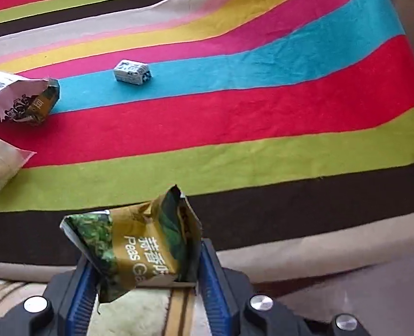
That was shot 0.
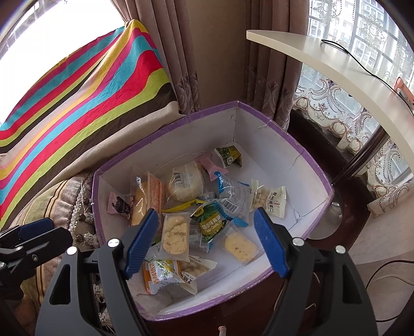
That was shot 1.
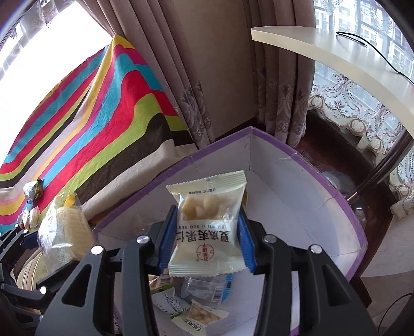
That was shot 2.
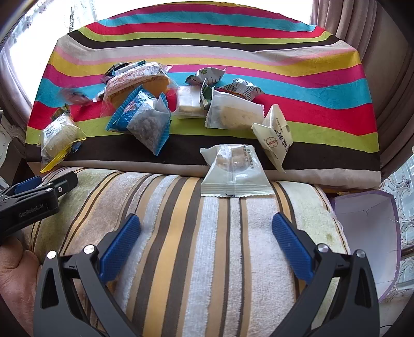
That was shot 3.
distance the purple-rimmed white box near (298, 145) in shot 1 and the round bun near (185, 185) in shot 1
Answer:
19.7 centimetres.
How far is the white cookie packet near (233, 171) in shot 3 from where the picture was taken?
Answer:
14.0 centimetres.
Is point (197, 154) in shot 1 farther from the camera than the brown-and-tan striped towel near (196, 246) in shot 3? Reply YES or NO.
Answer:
YES.
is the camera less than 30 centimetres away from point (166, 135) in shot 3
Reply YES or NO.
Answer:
YES.
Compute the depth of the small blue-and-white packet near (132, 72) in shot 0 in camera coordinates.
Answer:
27.2 centimetres.
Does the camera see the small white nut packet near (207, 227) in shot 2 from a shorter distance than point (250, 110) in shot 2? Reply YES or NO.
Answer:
YES.
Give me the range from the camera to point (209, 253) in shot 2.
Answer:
10.1 centimetres.
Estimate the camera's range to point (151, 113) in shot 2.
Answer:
21.3 centimetres.
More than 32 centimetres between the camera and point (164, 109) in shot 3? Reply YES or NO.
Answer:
NO.
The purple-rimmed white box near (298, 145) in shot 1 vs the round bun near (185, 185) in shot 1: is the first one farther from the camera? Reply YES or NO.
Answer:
NO.
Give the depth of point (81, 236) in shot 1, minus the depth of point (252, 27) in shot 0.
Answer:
-18.1 centimetres.
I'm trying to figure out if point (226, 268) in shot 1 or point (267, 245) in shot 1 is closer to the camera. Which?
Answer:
Point (267, 245) in shot 1.
